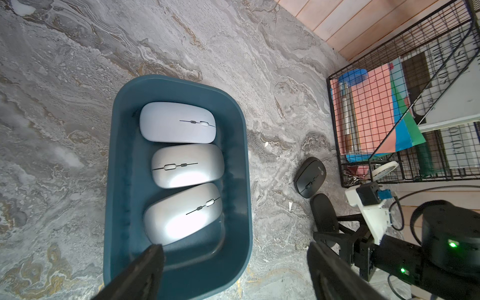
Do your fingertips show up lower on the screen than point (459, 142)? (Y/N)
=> Y
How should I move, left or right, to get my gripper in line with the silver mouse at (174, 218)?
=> left
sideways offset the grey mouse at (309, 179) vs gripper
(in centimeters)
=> right: 15.7 centimeters
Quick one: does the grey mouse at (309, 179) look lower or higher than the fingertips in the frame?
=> higher
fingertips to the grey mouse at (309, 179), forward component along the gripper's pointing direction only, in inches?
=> approximately 9.2 inches
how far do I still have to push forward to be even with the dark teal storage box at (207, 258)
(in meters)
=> approximately 0.098 meters
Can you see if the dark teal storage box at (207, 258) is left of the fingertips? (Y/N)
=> Y
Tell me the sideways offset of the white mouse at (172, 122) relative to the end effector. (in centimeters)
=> left: 9.1 centimeters
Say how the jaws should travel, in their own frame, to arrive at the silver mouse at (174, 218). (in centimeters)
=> left: 8.2 centimeters, down: 8.5 centimeters, forward: 10.1 centimeters
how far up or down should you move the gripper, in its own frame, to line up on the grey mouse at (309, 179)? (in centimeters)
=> down: 12.1 centimeters
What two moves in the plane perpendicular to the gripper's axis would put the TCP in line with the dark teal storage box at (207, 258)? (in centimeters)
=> left: 4.2 centimeters, down: 16.1 centimeters
